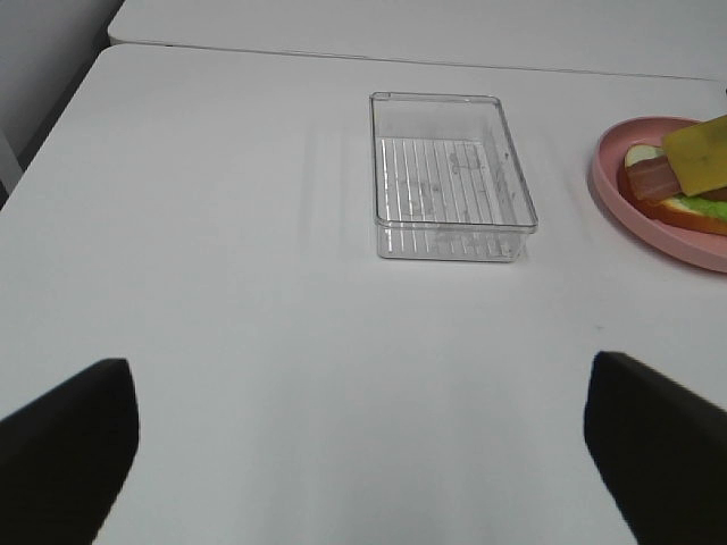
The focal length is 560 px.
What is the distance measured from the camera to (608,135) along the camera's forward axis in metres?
0.58

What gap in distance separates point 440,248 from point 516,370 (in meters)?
0.12

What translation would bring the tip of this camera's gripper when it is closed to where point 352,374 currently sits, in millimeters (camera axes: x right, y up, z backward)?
(-6, -59, -280)

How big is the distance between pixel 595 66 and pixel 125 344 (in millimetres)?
641

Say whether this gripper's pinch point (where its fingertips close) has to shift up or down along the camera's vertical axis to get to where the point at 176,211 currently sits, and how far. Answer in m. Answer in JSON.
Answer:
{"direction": "up", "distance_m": 0.063}

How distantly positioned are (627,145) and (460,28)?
0.29m

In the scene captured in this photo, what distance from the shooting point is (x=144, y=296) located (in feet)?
1.42

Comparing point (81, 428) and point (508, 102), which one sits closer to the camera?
point (81, 428)

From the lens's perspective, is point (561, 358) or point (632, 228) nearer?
point (561, 358)

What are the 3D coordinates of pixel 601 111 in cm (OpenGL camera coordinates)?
(27.9, 15.7, -65.6)

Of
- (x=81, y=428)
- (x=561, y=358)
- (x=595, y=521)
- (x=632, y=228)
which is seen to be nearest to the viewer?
(x=81, y=428)

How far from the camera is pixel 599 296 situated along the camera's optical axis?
1.536ft

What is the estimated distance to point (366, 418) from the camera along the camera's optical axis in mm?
378

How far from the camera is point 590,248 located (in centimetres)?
50.7

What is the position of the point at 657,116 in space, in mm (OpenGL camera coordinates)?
(314, 139, -602)

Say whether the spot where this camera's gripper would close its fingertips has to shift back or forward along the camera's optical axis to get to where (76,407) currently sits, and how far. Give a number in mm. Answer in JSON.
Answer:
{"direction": "back", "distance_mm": 24}

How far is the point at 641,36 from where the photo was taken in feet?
2.58

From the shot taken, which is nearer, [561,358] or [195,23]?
[561,358]

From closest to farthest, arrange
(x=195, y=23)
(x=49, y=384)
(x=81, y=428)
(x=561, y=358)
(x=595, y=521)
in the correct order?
(x=81, y=428) < (x=595, y=521) < (x=49, y=384) < (x=561, y=358) < (x=195, y=23)

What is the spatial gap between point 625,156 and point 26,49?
661 mm

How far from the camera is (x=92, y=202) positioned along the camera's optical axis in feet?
1.63

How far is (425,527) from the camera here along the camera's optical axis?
333 millimetres

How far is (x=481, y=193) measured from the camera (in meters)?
0.55

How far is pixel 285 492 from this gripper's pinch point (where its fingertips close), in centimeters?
25.4

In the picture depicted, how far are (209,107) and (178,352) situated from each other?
306 mm

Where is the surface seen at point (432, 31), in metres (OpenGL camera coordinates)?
(0.095, 0.290, -0.757)

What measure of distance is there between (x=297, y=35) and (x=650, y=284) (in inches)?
20.05
